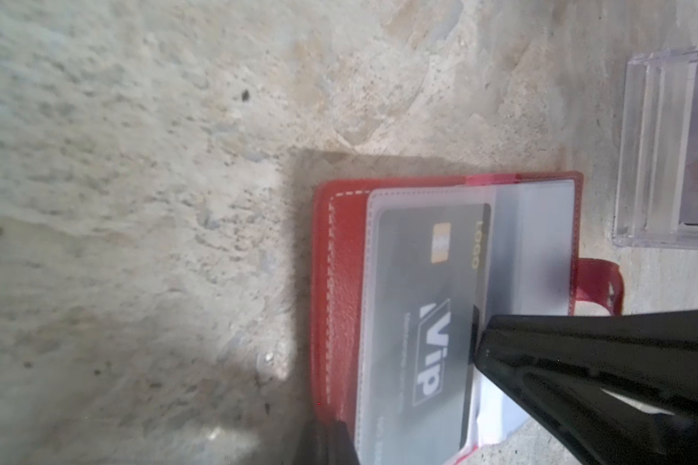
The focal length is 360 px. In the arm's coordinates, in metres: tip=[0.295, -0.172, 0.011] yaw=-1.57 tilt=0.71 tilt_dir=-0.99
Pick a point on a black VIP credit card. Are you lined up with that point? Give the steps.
Black VIP credit card: at (427, 243)
Spot straight below the gripper: (315, 432)
Error right in the picture ≈ 0.033 m
Error up in the picture ≈ 0.045 m
Picture right, in the arm's axes = (cos(yaw), sin(yaw)) = (cos(-1.57), sin(-1.57)) = (0.001, -1.000)
Picture up, in the arm's axes = (-sin(yaw), cos(yaw)) = (1.000, 0.001)
Move = error right * picture right + error up * picture up = 0.033 * (0.001, -1.000) + 0.045 * (1.000, 0.001) = (0.045, -0.033) m
New position = tip + move = (0.295, -0.172) + (0.045, -0.033) = (0.340, -0.205) m
Length of the move = sqrt(0.045^2 + (-0.033)^2) = 0.056 m
Lined up (within 0.02 m)? 0.056 >= 0.02, so no
